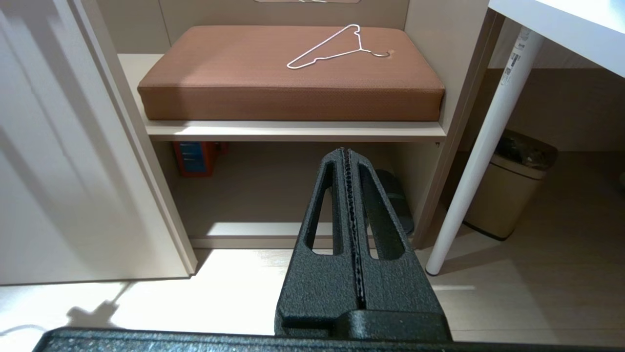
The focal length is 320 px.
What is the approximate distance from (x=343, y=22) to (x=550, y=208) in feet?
3.12

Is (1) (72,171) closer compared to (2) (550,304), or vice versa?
(1) (72,171)

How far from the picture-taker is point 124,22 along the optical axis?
0.99 m

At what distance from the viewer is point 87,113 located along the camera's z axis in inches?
21.83

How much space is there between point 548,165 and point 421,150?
329mm

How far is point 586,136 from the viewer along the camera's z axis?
1312mm

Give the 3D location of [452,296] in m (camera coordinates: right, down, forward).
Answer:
(0.387, 0.318, 0.849)

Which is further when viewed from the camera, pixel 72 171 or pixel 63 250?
pixel 63 250

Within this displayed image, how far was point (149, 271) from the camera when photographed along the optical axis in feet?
2.79

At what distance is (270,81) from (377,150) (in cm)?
65.4

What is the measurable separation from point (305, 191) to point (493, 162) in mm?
573

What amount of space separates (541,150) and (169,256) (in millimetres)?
1023

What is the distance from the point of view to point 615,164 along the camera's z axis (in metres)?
1.25

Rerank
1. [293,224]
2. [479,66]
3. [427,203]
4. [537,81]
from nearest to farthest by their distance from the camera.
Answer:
[479,66] → [427,203] → [293,224] → [537,81]

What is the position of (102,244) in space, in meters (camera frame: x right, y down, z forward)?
(-0.518, 0.159, 0.773)

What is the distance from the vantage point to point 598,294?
2.788 ft

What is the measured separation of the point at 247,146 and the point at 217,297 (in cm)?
58.8

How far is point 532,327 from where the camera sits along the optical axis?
2.575 ft

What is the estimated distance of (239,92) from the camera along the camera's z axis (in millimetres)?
683

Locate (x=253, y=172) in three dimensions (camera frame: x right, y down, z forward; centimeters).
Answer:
(-20.8, -2.5, 113.2)

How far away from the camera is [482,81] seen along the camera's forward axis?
609 mm

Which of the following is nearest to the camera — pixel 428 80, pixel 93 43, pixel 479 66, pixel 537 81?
pixel 93 43
